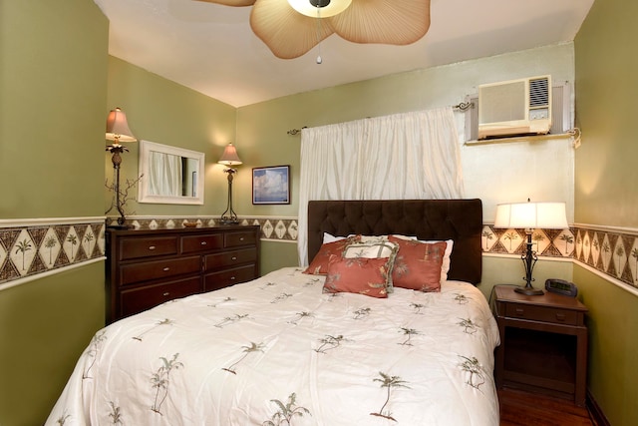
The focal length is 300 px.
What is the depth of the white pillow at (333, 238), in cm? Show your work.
Edge pixels: (323, 233), (345, 238)
Actual size ≈ 21.6 cm
Size in the image = √((345 - 323)² + (238 - 233)²) = 23 px
Depth = focal length · actual size / size in the image = 300 · 21.6 / 23 = 281.7 cm
